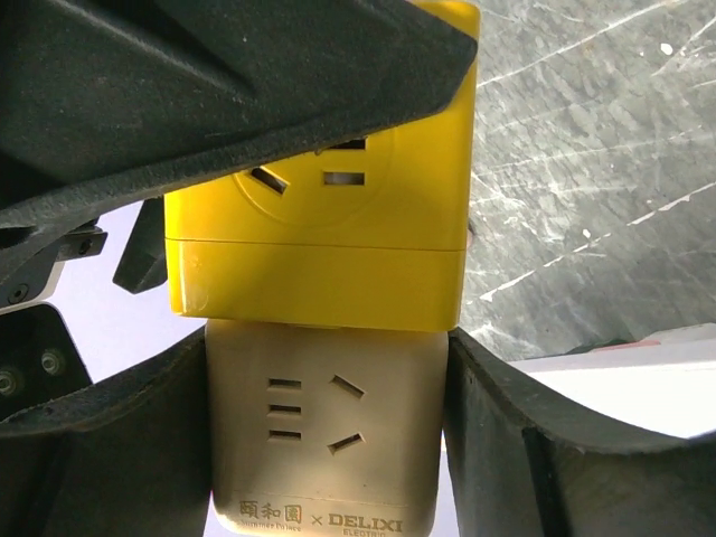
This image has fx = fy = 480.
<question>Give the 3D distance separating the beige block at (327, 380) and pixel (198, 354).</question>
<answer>3.2 cm</answer>
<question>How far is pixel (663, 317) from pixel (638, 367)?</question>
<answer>19.8 cm</answer>
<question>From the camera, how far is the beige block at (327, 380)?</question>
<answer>10.6 cm</answer>
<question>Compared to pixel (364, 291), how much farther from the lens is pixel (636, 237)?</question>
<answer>25.5 cm</answer>
